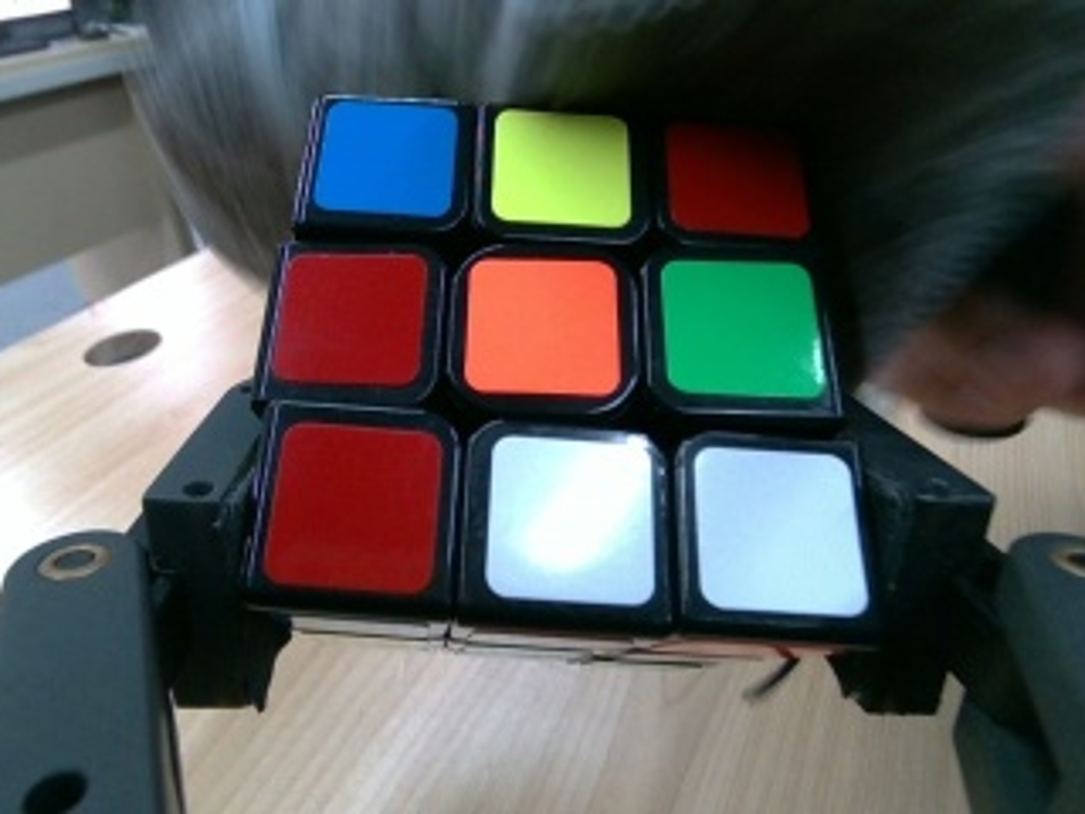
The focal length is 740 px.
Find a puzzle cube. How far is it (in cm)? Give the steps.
Pixel: (561, 364)
Edges: (260, 360), (838, 403)
Size in pixels = √((838 − 260)² + (403 − 360)²) = 580 px
True size ≈ 6.5 cm
Depth = focal length × true size ÷ size in pixels = 740 × 6.5 ÷ 580 = 8.3 cm
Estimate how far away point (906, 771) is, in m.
0.199
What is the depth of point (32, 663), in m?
0.059
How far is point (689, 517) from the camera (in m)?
0.076
